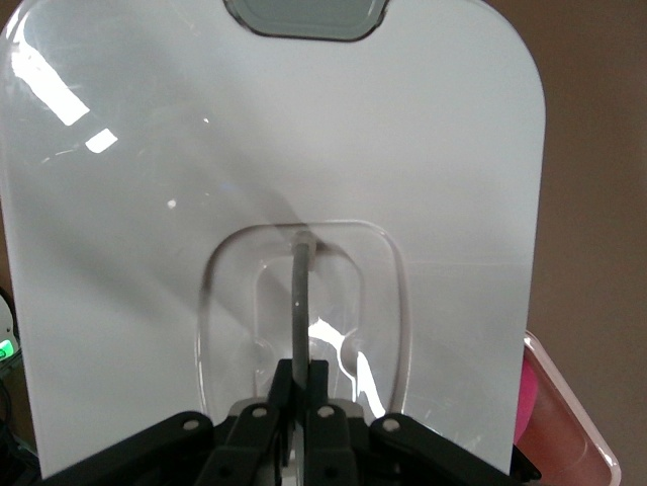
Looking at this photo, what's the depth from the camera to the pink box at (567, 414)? 56.5 cm
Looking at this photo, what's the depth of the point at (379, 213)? 17.6 cm
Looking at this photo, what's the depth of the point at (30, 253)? 15.3 cm
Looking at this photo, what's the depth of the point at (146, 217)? 15.9 cm
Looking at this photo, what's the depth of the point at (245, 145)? 16.0 cm
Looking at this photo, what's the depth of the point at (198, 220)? 16.3 cm
